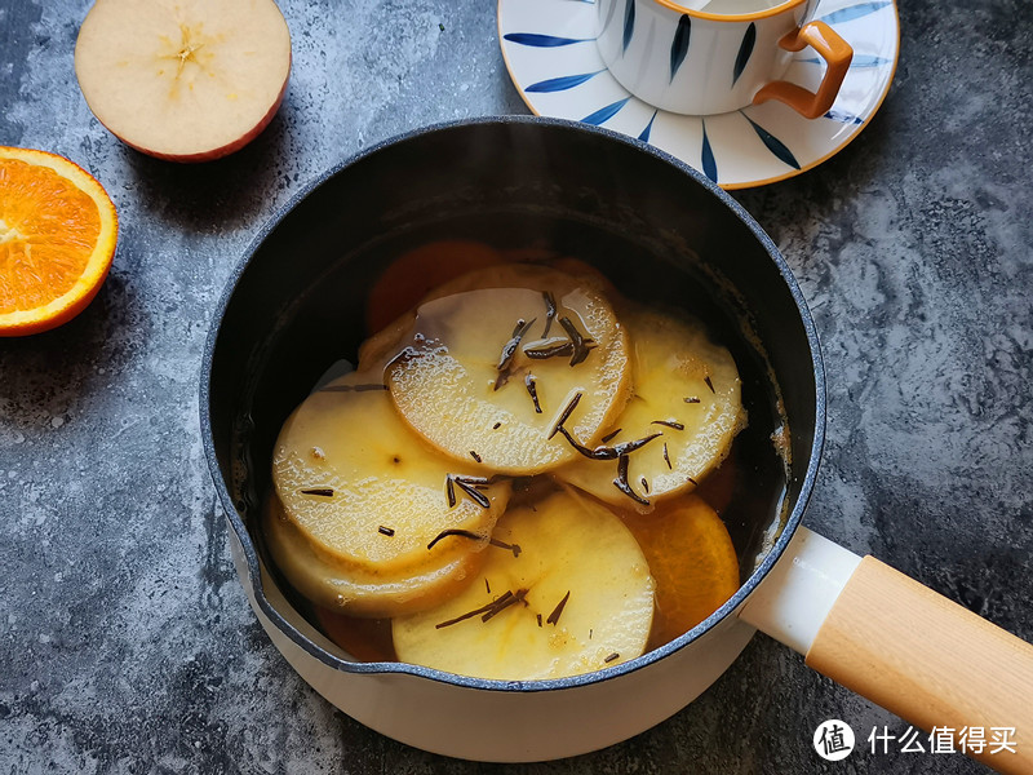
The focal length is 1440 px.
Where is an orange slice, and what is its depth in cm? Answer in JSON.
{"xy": [686, 563], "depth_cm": 47.4}
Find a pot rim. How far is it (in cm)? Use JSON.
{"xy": [442, 673], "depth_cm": 39.3}
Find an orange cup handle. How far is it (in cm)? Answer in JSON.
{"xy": [830, 80], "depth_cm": 50.8}
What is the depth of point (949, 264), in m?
0.55
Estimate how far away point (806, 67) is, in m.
0.54
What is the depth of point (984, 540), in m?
0.51
